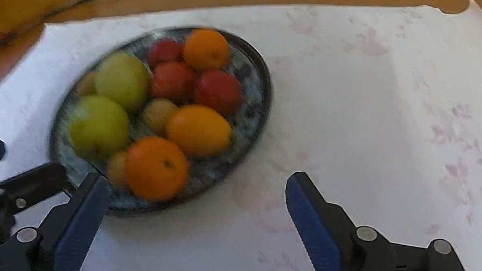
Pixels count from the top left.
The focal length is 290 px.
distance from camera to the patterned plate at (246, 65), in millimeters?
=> 213
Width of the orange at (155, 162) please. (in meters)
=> 0.034
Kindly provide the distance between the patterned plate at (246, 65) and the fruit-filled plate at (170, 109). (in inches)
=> 2.7
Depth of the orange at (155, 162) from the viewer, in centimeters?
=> 14.4
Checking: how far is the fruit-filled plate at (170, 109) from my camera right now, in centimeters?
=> 18.5
